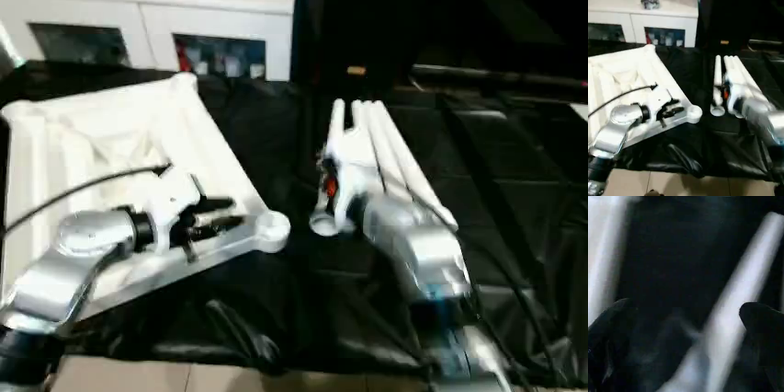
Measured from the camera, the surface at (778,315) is 8 centimeters away.
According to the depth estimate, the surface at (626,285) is 23 centimeters from the camera.
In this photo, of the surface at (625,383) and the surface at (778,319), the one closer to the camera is the surface at (778,319).
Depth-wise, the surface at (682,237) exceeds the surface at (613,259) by 6 centimeters.
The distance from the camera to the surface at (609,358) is 7 centimeters.
